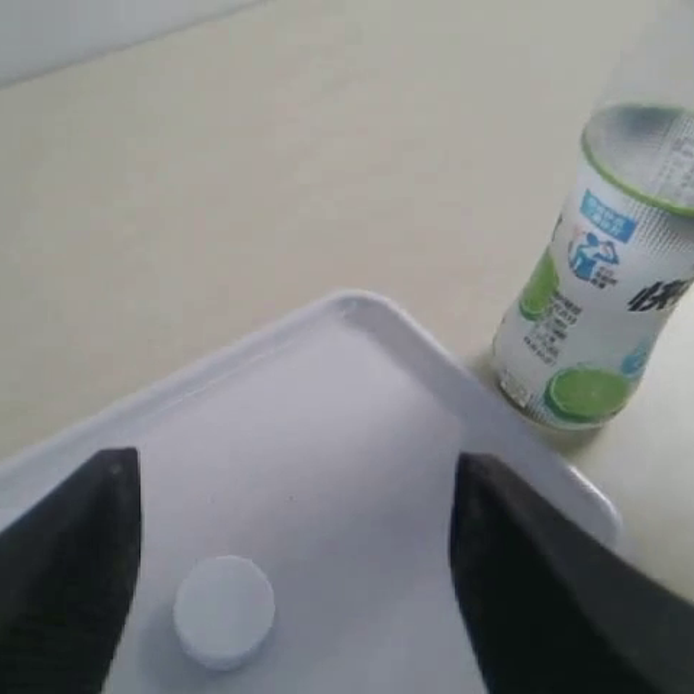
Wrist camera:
### displacement to the bottle located at x=670, y=165, fingertip origin, gripper axes
[centimetres] Just the number. Count right and down and forward as positive.
[12.4, -3.4, 14.3]

### The label located at x=622, y=260 sideways from the fingers: how far in centimetres? Just the number. Count right as positive.
12.2

### What is the projected distance from the fingertips to the tray located at x=300, y=451 along the approach direction in centimetres? Just the number.
19.6

### How far forward of the tool tip is the label located at x=622, y=260, along the tool axis in centimetres? Just the number.
16.1

